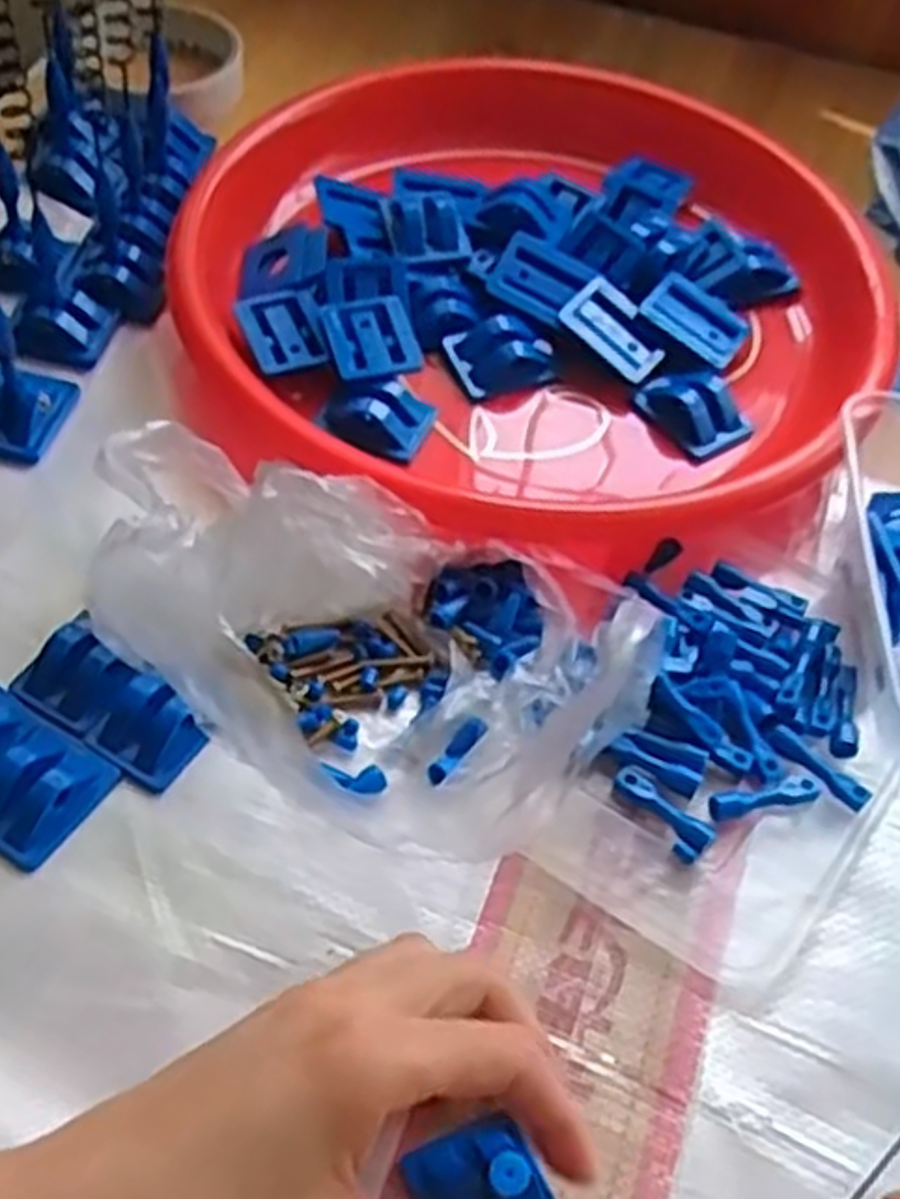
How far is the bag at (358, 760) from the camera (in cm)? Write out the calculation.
Opposite edges: (101, 474), (645, 708)
Real size ≈ 19.8 cm
Size in the image = sqrt((645 - 101)^2 + (708 - 474)^2) = 592 px
Focal length ≈ 1170 px
Distance = focal length * real size / size in the image = 1170 * 19.8 / 592 = 39.1 cm
